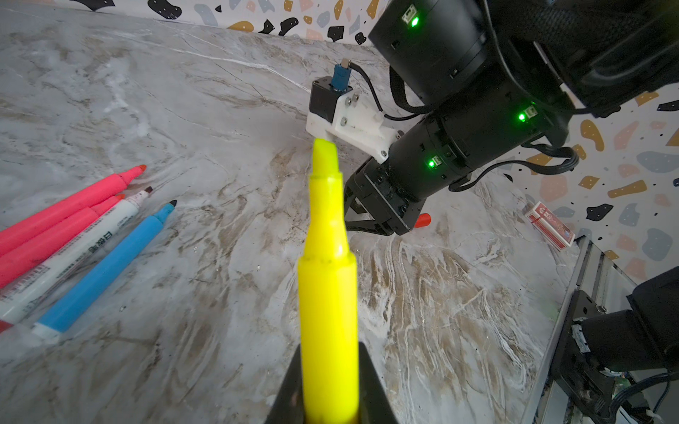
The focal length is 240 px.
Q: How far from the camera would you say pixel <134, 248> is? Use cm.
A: 19.3
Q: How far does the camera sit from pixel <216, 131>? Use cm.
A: 30.5
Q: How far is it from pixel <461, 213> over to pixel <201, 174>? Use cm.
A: 39.6
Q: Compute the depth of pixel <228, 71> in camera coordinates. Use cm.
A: 38.5
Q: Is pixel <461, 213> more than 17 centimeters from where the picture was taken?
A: Yes.
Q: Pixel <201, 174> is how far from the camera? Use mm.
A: 264
